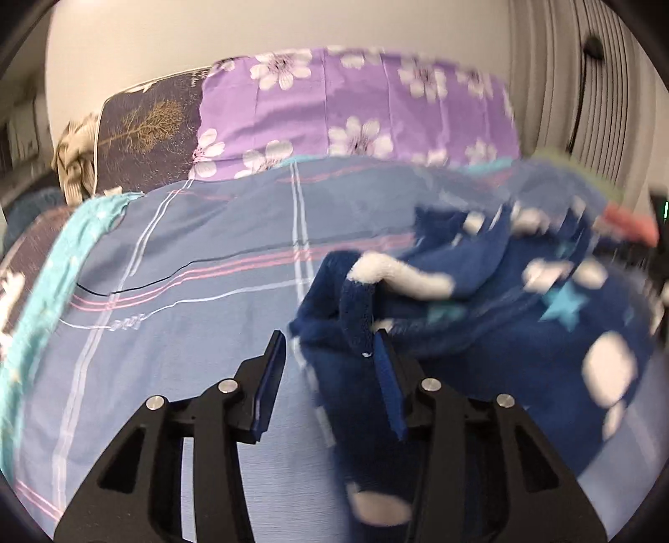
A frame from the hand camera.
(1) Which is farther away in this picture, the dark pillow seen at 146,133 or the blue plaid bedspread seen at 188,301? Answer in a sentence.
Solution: The dark pillow is further.
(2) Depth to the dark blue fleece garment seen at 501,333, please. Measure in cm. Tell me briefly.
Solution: Looks like 14.8 centimeters.
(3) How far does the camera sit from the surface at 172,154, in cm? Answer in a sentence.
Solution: Its depth is about 74.7 centimeters.
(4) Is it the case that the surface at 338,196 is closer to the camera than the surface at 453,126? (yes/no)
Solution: Yes.
